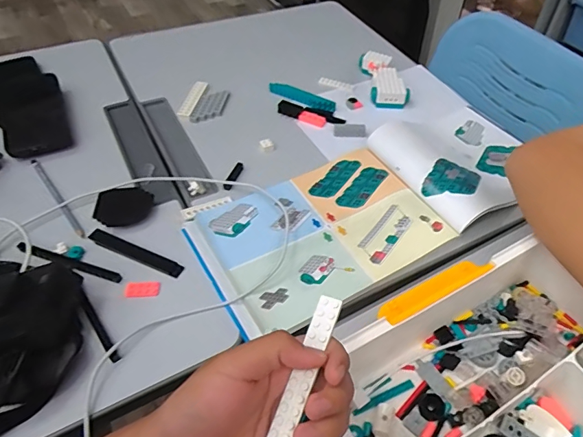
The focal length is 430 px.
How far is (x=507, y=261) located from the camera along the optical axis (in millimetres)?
390

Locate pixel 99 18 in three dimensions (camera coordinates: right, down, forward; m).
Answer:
(-0.848, -0.893, 2.067)

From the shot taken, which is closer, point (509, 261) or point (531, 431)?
point (531, 431)

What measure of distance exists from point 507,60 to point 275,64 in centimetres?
53.4

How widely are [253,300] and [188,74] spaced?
0.688 metres

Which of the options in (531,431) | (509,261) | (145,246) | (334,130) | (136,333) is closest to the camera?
(531,431)

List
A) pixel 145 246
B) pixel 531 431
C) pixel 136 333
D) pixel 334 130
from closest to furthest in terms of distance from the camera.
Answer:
pixel 531 431 < pixel 136 333 < pixel 145 246 < pixel 334 130

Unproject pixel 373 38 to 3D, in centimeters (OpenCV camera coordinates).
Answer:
(20.9, -45.1, 107.4)

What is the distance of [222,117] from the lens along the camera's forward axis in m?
0.665

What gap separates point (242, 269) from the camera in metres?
0.475

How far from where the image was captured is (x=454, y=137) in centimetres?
63.5

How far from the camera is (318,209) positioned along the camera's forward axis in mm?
533

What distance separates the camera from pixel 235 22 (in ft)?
3.117

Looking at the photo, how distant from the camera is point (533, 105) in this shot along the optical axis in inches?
30.82

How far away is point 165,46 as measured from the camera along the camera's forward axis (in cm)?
90.0

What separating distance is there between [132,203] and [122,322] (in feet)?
0.524

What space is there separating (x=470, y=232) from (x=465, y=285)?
0.529ft

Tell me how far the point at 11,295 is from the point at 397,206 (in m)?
0.407

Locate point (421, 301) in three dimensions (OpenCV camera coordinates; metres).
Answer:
(0.116, 0.074, 0.371)

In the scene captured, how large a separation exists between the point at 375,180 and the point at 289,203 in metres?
0.119

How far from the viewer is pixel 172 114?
68.2 cm

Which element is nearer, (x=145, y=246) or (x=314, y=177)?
(x=145, y=246)

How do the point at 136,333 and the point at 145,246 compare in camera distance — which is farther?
the point at 145,246
